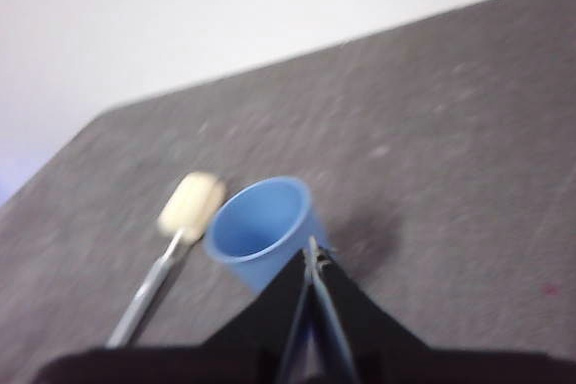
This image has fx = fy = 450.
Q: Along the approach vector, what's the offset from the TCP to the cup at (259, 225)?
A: 224 millimeters
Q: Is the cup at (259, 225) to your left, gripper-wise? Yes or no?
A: Yes
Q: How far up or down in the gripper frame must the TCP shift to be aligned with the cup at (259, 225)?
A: Down 107 millimeters
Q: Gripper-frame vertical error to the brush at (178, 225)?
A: Down 164 millimeters
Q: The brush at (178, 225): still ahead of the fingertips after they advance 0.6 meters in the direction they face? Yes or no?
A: No
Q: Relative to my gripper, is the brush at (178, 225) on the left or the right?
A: Left
